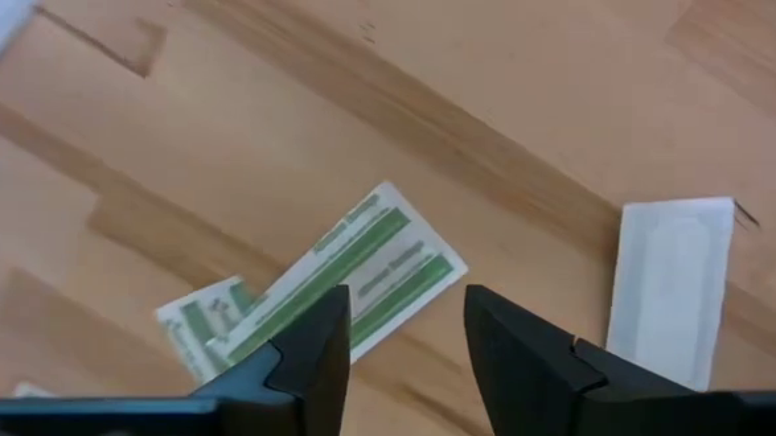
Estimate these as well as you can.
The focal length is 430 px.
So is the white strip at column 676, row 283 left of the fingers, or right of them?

Right

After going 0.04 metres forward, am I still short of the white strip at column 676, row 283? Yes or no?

No

